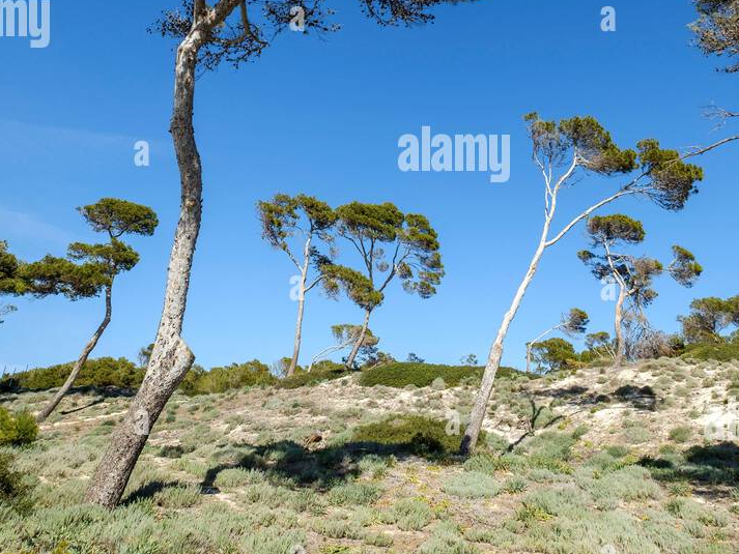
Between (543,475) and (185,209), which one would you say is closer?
(185,209)

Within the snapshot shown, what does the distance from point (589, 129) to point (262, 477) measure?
47.8 feet

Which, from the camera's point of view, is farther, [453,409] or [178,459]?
[453,409]

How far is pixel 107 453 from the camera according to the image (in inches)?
382

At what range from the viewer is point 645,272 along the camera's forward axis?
3207cm

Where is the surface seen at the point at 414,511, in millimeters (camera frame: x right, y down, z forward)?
(857, 3863, 9811)

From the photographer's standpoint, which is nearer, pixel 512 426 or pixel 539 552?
pixel 539 552

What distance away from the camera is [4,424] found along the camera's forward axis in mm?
17125

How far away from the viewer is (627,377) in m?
25.6

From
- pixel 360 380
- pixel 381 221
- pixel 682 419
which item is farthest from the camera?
pixel 381 221

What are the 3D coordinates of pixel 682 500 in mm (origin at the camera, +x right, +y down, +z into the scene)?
(5990, 4226, 10250)

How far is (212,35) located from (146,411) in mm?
6860

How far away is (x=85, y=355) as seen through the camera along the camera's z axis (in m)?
29.1

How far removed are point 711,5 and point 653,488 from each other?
448 inches

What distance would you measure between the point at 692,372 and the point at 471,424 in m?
14.6

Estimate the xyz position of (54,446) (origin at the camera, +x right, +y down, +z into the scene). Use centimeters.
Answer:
(-841, 449, 1747)

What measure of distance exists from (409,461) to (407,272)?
21623 mm

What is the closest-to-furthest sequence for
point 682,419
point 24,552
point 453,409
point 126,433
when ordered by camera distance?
1. point 24,552
2. point 126,433
3. point 682,419
4. point 453,409

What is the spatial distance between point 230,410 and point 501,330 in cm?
1316

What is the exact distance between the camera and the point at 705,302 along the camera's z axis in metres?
45.0

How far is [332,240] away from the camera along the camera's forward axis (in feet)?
115

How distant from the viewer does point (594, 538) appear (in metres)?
8.14

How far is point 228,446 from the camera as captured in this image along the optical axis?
651 inches
